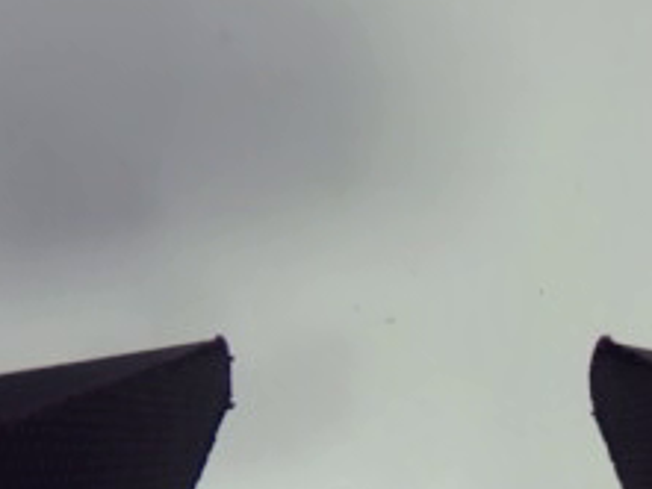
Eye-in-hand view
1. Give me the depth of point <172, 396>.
9.2 cm from the camera.
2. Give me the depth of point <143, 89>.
19.0 cm from the camera.
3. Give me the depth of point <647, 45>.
23.1 cm from the camera.
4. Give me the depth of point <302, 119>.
19.9 cm from the camera.
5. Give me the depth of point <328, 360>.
19.2 cm from the camera.
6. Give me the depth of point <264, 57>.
19.9 cm from the camera.
